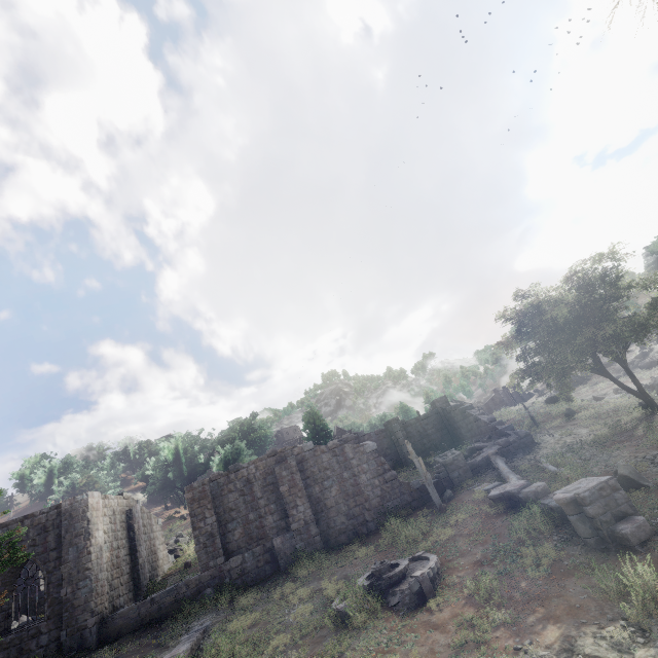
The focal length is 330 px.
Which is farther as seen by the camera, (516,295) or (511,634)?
(516,295)

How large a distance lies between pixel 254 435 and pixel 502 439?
48.8 metres

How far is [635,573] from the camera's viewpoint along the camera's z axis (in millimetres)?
7809

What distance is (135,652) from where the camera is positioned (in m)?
13.3

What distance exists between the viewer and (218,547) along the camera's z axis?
17.5 meters

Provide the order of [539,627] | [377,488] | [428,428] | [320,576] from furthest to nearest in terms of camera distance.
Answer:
[428,428], [377,488], [320,576], [539,627]

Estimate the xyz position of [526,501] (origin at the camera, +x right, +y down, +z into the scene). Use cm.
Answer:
(769, 669, 1278)

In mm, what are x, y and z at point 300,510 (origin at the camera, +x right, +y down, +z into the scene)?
(-1559, 10006, 18141)

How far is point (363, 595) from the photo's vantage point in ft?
35.4

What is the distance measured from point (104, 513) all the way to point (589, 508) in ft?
77.6

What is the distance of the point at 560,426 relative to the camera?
23625mm

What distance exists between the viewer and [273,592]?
14492 mm

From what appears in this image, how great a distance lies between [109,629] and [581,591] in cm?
1977

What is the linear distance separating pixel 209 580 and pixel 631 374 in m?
25.4

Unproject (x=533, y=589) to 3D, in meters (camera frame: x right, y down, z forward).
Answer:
(5.58, 7.12, 8.99)

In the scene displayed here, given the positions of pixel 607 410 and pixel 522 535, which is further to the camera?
pixel 607 410

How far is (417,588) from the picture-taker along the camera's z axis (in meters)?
10.3

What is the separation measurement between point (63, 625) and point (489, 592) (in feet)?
62.3

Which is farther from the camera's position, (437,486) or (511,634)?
(437,486)

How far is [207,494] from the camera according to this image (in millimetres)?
18516

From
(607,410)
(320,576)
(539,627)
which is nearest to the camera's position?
(539,627)

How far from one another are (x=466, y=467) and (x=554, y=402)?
57.9 ft

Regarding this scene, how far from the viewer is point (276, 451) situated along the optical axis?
19750 millimetres
